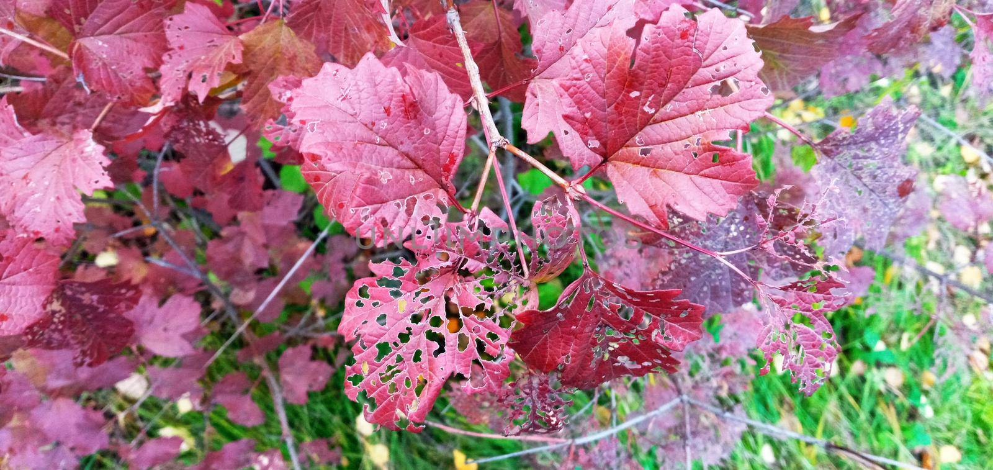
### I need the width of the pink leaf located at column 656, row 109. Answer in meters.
about 0.072 meters

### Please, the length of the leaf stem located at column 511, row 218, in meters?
about 0.047 meters

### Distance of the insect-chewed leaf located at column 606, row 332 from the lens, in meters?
about 0.236 meters

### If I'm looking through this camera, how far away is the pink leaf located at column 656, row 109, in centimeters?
about 21.3 centimeters

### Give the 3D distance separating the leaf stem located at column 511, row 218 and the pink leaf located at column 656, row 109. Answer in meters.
about 0.061 meters

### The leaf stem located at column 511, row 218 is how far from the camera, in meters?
about 0.222 meters

